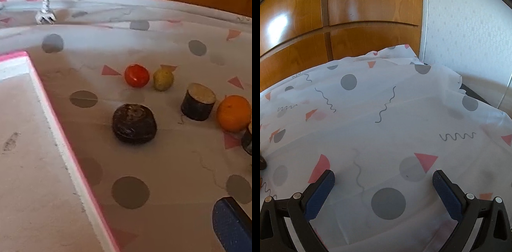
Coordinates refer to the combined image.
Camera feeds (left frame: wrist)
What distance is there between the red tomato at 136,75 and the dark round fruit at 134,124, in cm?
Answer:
8.1 cm.
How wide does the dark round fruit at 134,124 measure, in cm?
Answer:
4.1 cm.
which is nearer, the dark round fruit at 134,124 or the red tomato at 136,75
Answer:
The dark round fruit.
